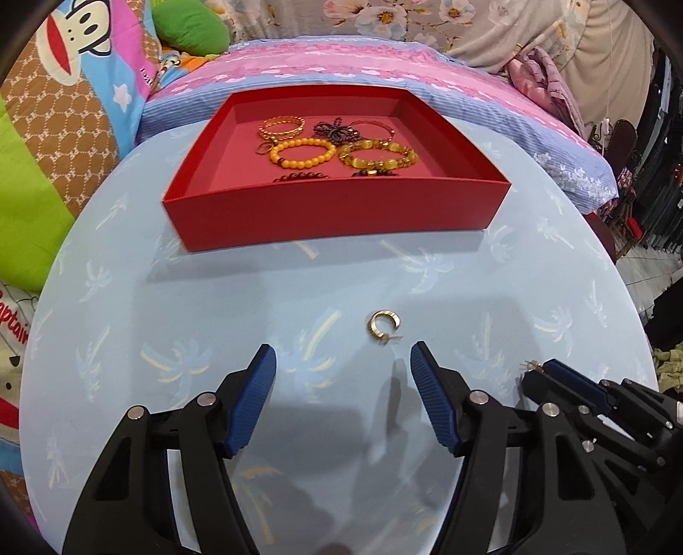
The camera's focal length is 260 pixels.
If you measured straight from point (297,297) to point (314,338) with a ruler, what would you get?
=> about 0.028 m
If you measured straight from point (253,188) to point (332,311) with a ruler, what would you get?
=> about 0.084 m
If you measured straight from point (194,147) to point (328,358) with a ruler, what would you get?
=> about 0.190 m
From this vantage point, how far off is point (328,358)?
=> about 0.136 m
Tell me the distance between the camera and point (253,188).
=> about 0.135 m
I want to know how far point (297,297) is from the camera.
=> about 0.155 m
Camera distance of point (314,338)?
=> about 0.142 m
Where along the depth axis is point (404,367), counting from the camera?
=> about 0.135 m
